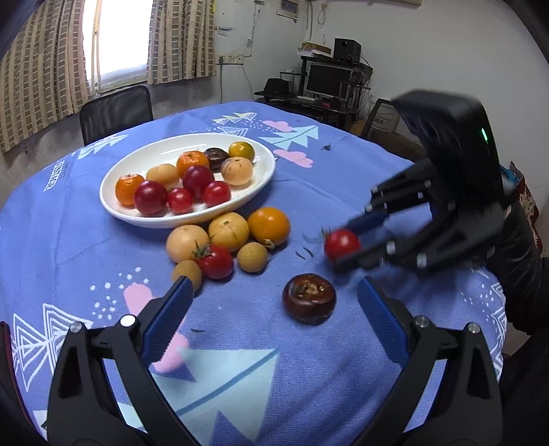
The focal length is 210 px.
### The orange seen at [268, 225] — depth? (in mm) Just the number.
194

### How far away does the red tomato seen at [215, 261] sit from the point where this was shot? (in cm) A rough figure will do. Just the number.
16

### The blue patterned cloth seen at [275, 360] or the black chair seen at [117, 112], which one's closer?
blue patterned cloth

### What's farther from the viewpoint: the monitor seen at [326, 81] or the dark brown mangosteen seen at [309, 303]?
monitor

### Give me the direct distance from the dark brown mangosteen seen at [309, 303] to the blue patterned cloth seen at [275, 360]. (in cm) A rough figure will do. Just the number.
5

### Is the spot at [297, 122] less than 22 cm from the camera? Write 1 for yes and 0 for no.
0

